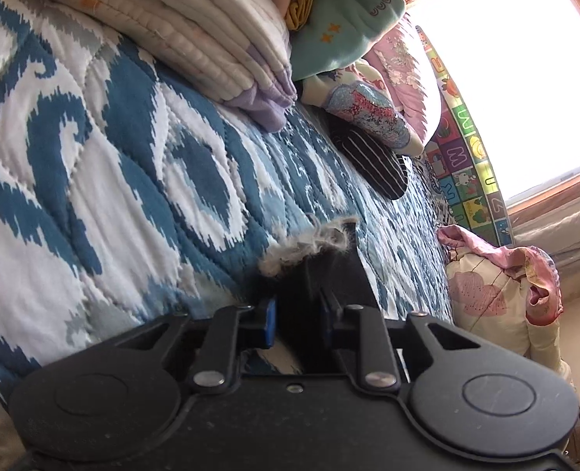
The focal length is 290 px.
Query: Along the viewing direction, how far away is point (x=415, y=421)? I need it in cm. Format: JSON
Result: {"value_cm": 4.6}
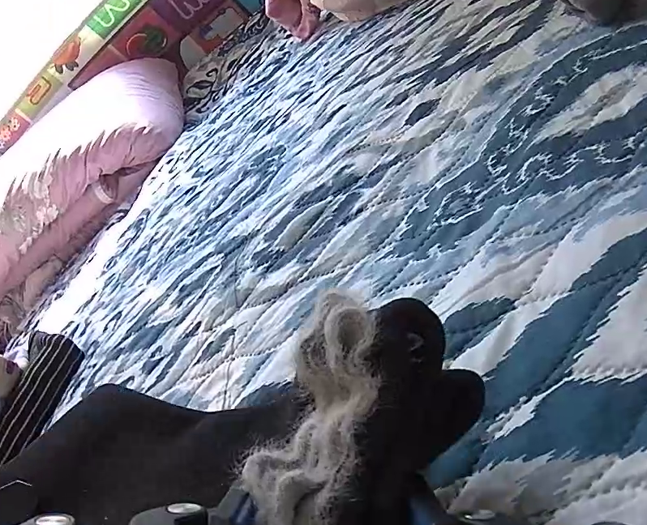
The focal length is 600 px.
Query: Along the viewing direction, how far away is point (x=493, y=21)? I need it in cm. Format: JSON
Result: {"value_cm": 37.7}
